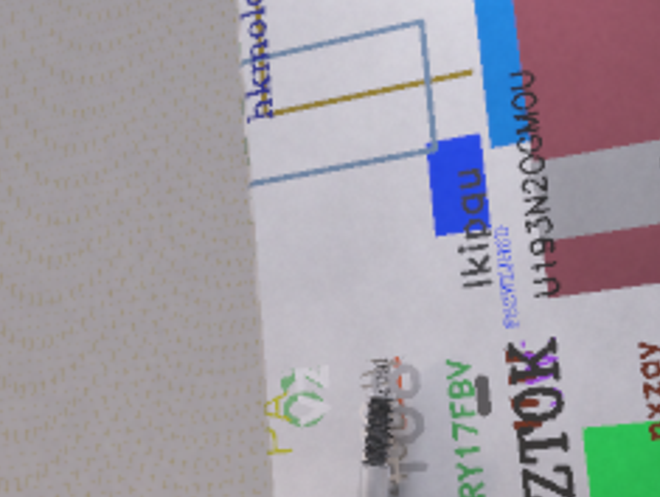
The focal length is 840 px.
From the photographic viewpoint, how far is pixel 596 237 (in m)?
0.21

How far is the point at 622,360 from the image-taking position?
203 mm

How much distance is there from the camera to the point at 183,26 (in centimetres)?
136.2

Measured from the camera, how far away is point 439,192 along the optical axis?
0.23 m

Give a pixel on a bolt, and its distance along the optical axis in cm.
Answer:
[372,495], 20.1 cm

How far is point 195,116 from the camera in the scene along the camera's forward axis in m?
1.32
